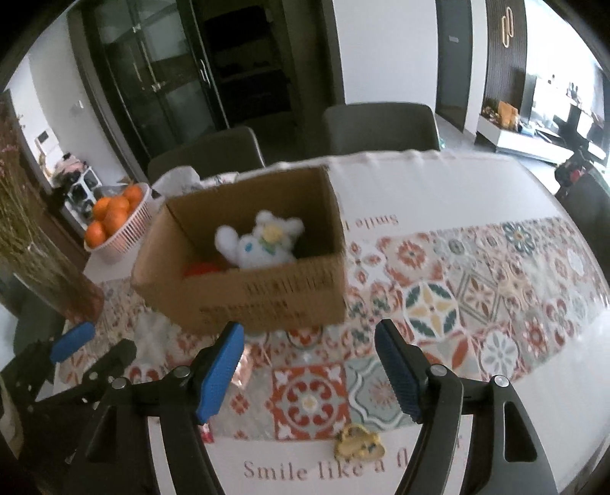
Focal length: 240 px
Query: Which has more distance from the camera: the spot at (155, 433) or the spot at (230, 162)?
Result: the spot at (230, 162)
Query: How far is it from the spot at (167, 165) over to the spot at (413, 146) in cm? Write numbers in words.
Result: seventy-three centimetres
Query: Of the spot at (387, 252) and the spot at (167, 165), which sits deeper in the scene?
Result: the spot at (167, 165)
